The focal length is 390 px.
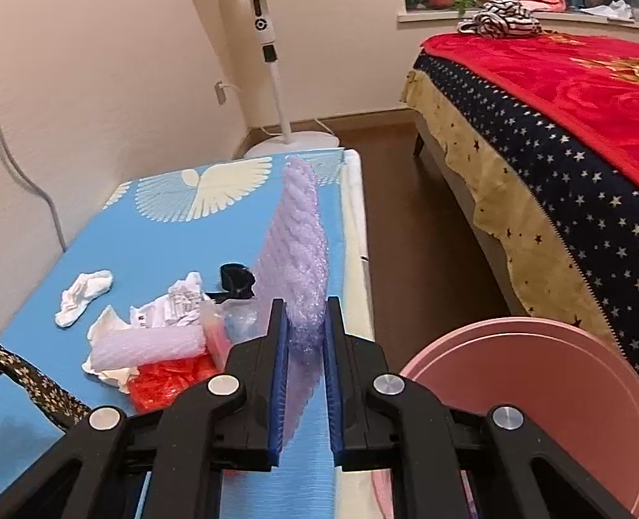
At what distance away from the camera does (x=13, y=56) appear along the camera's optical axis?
0.39m

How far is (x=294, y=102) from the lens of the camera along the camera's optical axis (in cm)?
161.8

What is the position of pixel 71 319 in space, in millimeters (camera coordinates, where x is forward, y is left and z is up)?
(408, 306, -82)

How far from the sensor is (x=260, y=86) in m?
1.58

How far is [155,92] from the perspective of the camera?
34.52 inches

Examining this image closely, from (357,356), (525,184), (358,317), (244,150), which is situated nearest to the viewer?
(357,356)

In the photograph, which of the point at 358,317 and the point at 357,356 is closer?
the point at 357,356

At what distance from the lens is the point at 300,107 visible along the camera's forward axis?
163.2cm

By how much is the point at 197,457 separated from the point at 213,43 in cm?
156.2

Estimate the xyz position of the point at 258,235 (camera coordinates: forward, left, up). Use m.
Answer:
(0.502, 0.080, 0.030)

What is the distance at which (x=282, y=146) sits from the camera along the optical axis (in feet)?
4.94

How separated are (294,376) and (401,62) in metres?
1.70

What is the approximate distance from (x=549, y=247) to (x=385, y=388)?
16.97 inches

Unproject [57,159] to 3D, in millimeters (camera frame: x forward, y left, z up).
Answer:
(529, 443, 158)

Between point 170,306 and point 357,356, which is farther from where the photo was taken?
point 170,306

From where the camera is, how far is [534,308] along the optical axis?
466 mm

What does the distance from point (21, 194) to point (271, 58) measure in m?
1.14

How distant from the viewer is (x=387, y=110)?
1.65m

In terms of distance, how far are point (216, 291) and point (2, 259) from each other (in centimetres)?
32.8

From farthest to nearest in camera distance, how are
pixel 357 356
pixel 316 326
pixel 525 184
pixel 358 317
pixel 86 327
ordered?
1. pixel 525 184
2. pixel 86 327
3. pixel 358 317
4. pixel 316 326
5. pixel 357 356

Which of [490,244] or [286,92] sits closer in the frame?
[490,244]

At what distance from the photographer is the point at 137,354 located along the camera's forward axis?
0.27 meters

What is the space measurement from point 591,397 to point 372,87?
157.4 cm
